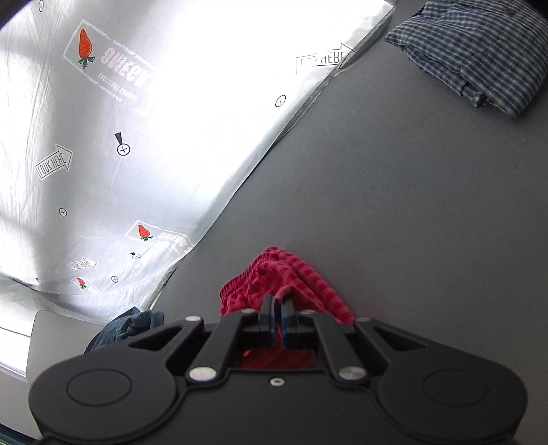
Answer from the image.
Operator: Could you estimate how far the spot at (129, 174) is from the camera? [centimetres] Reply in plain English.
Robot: I'd say 46.5 centimeters.
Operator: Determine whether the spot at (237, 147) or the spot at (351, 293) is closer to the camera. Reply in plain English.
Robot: Looks like the spot at (351, 293).
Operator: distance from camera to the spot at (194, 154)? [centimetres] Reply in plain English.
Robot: Depth: 48.4 centimeters.
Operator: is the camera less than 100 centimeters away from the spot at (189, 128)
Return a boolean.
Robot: true
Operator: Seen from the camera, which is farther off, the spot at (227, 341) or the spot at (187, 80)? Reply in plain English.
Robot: The spot at (187, 80) is farther.
